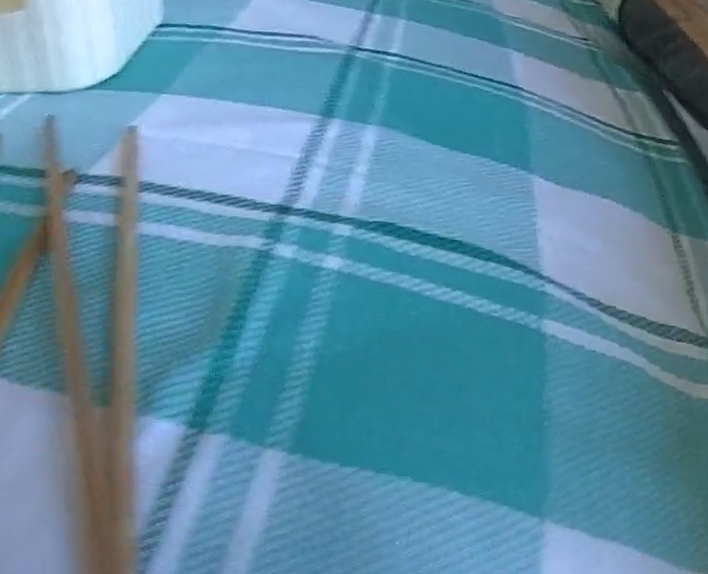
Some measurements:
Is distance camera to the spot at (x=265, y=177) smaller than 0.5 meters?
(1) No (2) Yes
(2)
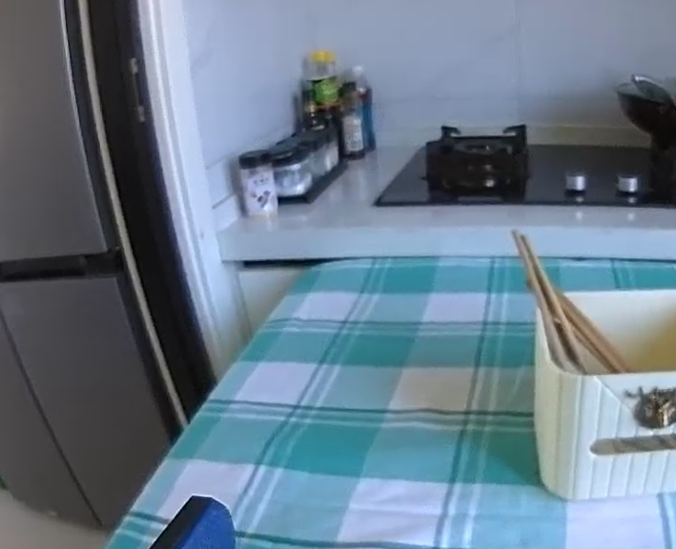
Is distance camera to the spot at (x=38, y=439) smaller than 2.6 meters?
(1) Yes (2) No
(1)
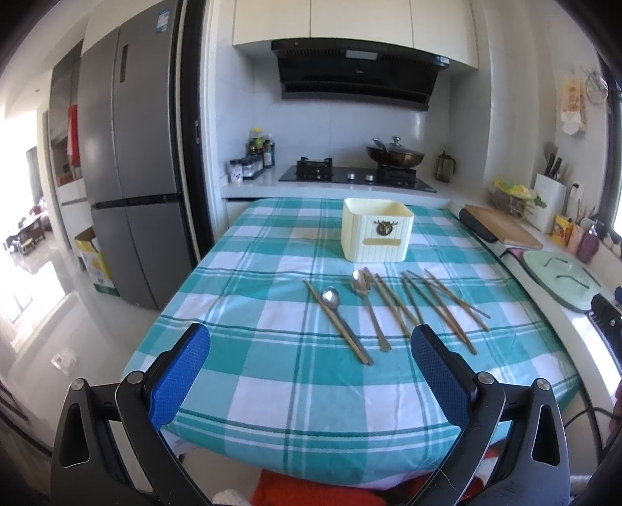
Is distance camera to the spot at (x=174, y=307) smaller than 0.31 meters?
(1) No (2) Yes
(1)
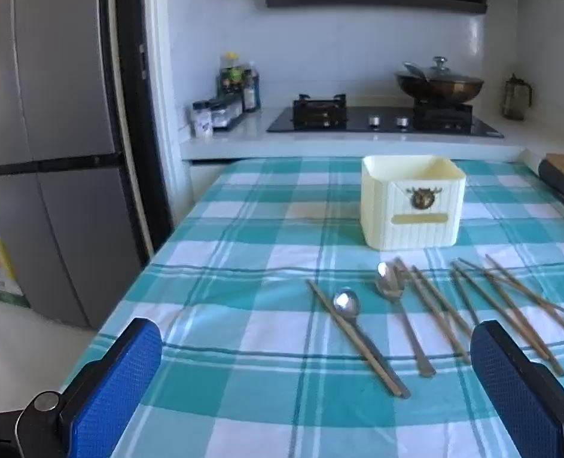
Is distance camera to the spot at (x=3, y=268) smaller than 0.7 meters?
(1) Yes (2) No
(2)
